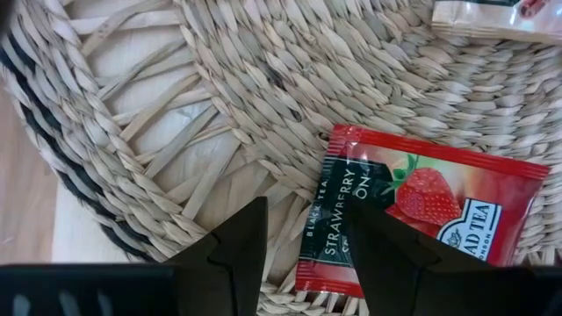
With respect to the gripper tips, the lateral displacement of the red strawberry sachet at column 459, row 192 is 5.3 cm right.
In my own camera frame, to point at the red strawberry sachet at column 459, row 192 I have to go up.
